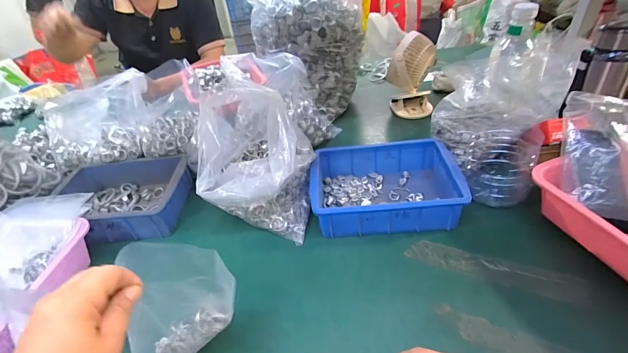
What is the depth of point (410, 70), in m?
0.741
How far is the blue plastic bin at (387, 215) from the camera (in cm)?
56.9
